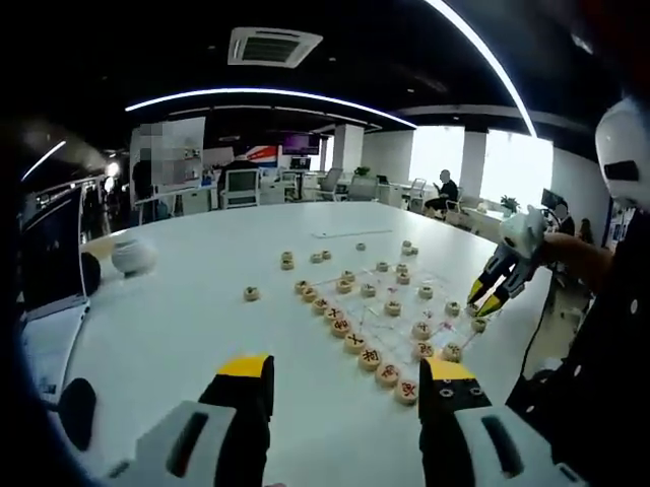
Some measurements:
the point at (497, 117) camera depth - 263.8 centimetres.
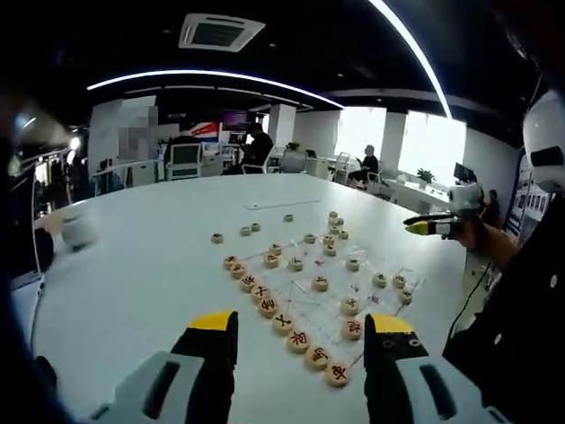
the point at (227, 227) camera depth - 44.4 centimetres.
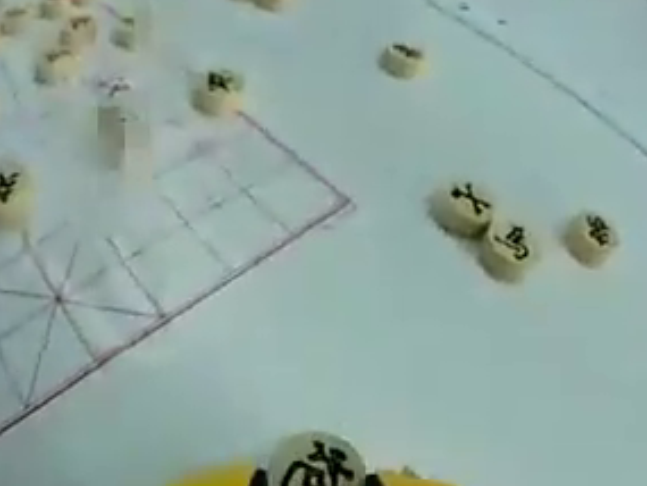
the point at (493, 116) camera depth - 26.7 centimetres.
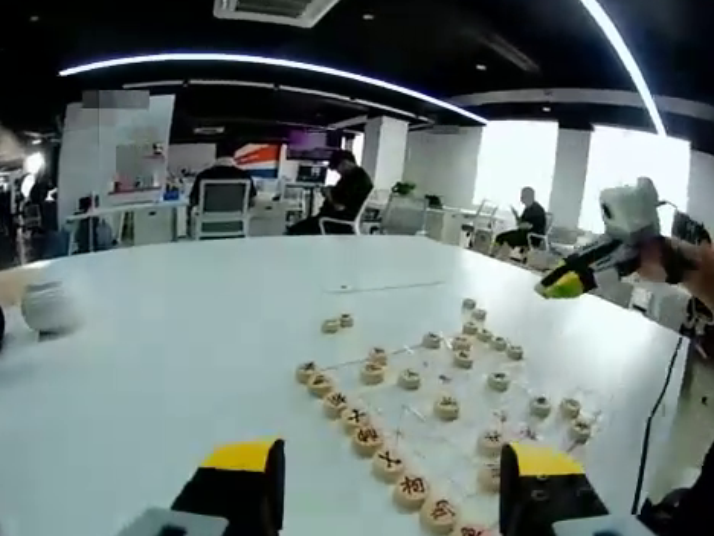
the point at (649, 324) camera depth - 57.0 centimetres.
